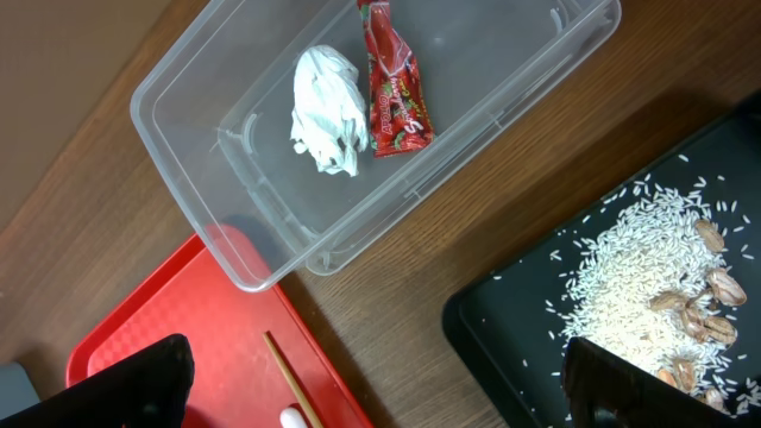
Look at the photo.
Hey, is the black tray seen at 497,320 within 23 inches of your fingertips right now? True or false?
True
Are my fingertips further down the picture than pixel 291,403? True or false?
False
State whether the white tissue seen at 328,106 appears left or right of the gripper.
left
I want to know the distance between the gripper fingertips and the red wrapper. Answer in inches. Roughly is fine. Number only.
9
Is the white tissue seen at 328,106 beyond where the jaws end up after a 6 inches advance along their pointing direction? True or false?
True
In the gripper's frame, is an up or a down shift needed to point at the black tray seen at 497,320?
down
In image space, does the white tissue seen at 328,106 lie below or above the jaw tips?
Above
